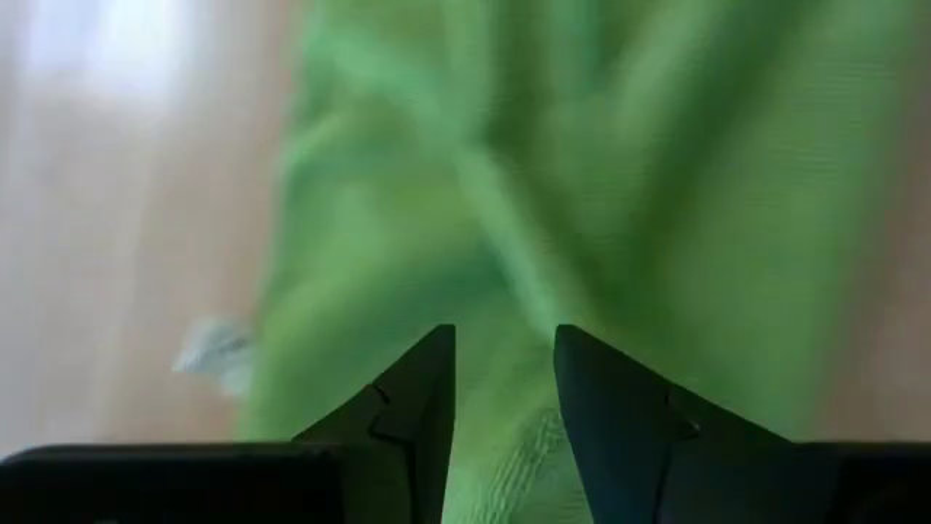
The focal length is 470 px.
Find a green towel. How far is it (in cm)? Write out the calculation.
Position in the image: (602, 165)
Endpoints: (274, 262), (858, 262)
Size in the image = 858 - 274 = 584 px
Real size ~ 19.7 cm
Distance from the camera = focal length * real size / size in the image = 470 * 19.7 / 584 = 15.9 cm
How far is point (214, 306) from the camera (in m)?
0.193
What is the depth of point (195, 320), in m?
0.196
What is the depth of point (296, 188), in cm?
18.3
